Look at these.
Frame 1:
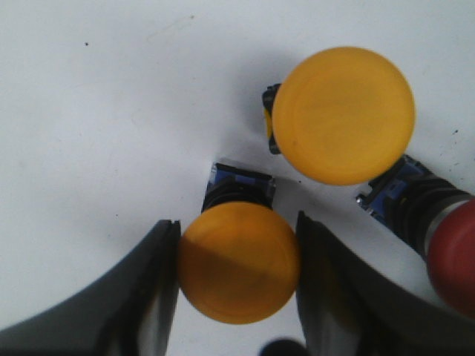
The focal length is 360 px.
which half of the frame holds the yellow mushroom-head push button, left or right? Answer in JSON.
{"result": "right"}

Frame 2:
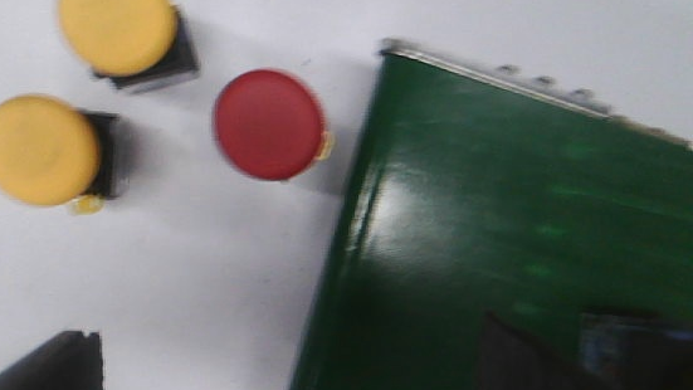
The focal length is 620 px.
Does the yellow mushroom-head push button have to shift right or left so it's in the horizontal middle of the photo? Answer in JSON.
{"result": "right"}

